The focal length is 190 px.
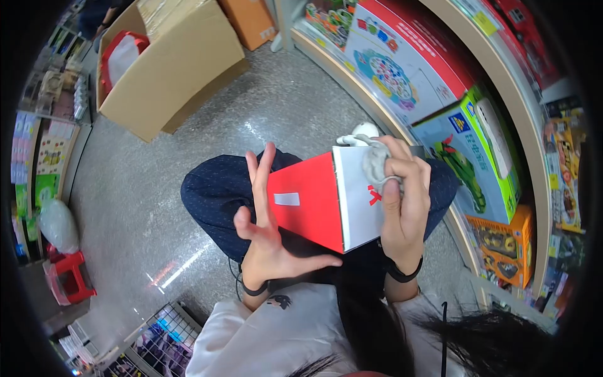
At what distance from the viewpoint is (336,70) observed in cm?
50.7

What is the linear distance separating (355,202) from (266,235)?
0.092 meters

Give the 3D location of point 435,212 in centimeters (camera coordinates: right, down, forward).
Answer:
(30.8, 5.9, 35.4)

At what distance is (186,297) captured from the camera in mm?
621

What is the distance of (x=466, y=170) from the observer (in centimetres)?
32.5

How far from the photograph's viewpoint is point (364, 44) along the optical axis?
324 mm

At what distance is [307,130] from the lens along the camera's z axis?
1.919ft

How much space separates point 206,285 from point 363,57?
2.986 feet

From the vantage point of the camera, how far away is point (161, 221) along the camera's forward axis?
615 mm

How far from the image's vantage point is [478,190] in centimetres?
31.4

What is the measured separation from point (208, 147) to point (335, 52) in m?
0.500

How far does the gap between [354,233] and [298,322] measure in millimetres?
180

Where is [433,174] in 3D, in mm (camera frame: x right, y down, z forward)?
(306, -27, 363)

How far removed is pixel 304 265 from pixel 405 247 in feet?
0.378

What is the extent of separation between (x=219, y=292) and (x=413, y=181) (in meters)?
0.759

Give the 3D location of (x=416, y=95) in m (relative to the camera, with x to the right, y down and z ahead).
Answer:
(0.247, -0.192, 0.319)

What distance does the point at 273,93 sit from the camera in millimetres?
584

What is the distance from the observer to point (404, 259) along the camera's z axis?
191 millimetres
